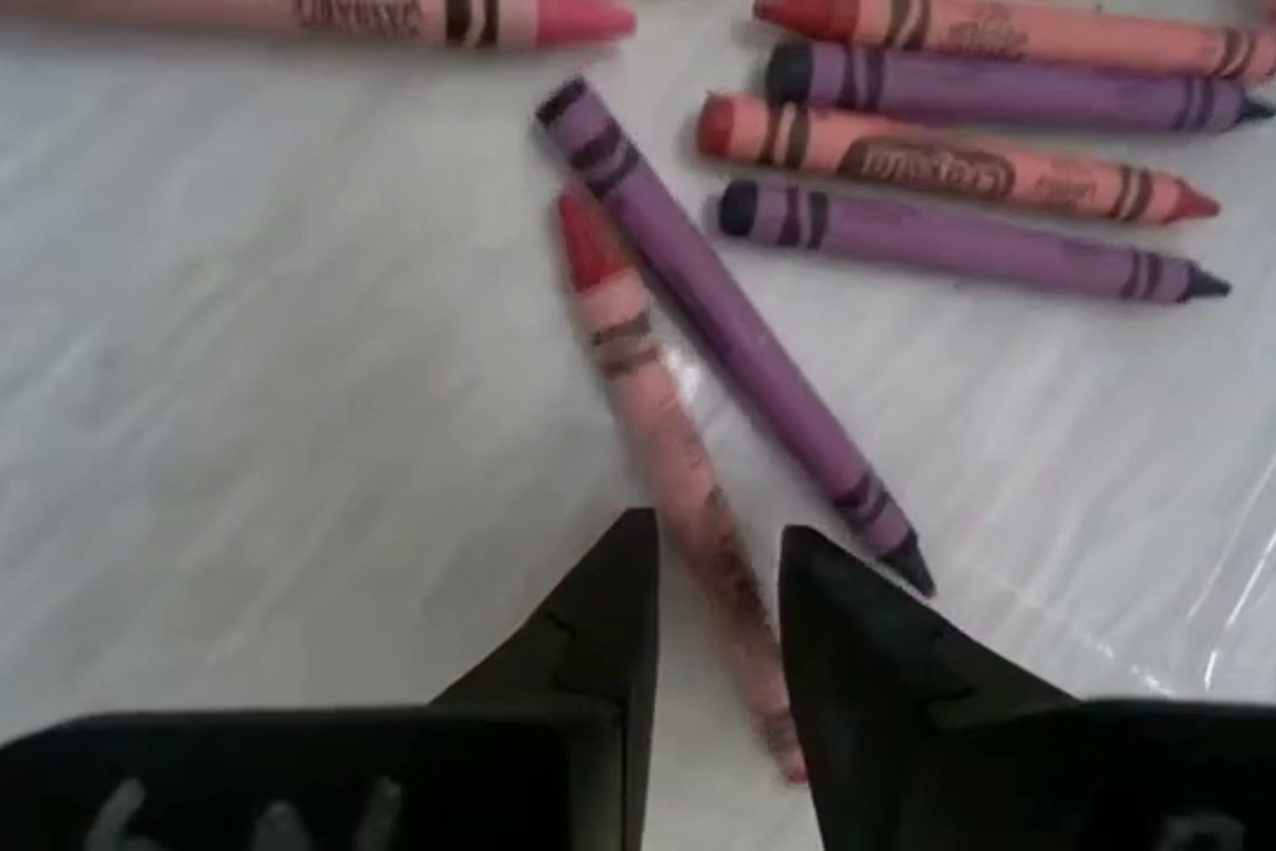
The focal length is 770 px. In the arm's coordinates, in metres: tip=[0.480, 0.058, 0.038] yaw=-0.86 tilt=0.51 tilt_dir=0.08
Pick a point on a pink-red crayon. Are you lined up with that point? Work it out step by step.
Pink-red crayon: at (650, 391)
Going straight down, the gripper lands at: (705, 556)
Offset right in the image ≈ -0.010 m
Offset up in the image ≈ 0.024 m
Image right, in the arm's axes = (cos(yaw), sin(yaw)) = (cos(-0.86), sin(-0.86)) = (0.652, -0.758)
Image up, in the arm's axes = (-sin(yaw), cos(yaw)) = (0.758, 0.652)
Move = offset right × image right + offset up × image up = -0.010 × (0.652, -0.758) + 0.024 × (0.758, 0.652) = (0.012, 0.023) m
Goal = tip + move = (0.480, 0.058) + (0.012, 0.023) = (0.492, 0.081) m
Length of the move = √(0.012² + 0.023²) = 0.026 m
Lined up (within 0.02 m)? 0.026 ≥ 0.02, so no
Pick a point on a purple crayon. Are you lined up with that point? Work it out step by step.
Purple crayon: at (710, 320)
Going straight down, the gripper lands at: (705, 556)
Offset right in the image ≈ -0.003 m
Offset up in the image ≈ 0.034 m
Image right, in the arm's axes = (cos(yaw), sin(yaw)) = (cos(-0.86), sin(-0.86)) = (0.652, -0.758)
Image up, in the arm's axes = (-sin(yaw), cos(yaw)) = (0.758, 0.652)
Move = offset right × image right + offset up × image up = -0.003 × (0.652, -0.758) + 0.034 × (0.758, 0.652) = (0.024, 0.024) m
Goal = tip + move = (0.480, 0.058) + (0.024, 0.024) = (0.504, 0.082) m
Length of the move = √(0.024² + 0.024²) = 0.034 m
Lined up (within 0.02 m)? 0.034 ≥ 0.02, so no
